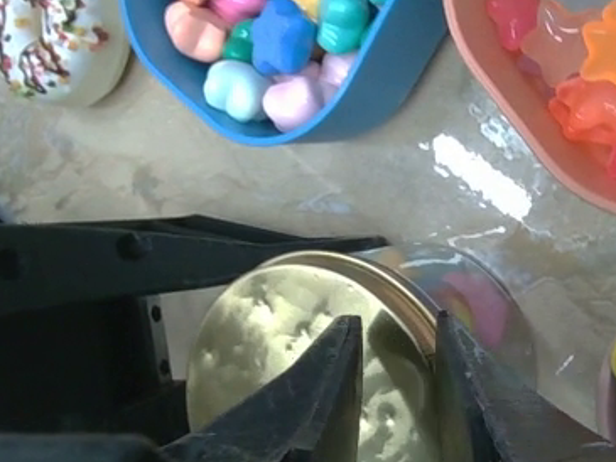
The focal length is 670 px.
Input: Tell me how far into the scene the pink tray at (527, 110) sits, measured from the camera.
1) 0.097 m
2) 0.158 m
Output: 2
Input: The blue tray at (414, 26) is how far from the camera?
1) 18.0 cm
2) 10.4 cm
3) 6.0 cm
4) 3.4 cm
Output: 1
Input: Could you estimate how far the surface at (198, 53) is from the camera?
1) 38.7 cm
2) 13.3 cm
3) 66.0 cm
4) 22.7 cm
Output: 4
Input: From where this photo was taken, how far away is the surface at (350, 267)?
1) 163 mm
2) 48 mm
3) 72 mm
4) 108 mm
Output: 1
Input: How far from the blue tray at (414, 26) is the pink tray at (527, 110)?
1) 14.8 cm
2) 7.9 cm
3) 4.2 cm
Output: 3
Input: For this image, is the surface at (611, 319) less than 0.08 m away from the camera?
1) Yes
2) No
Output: 2
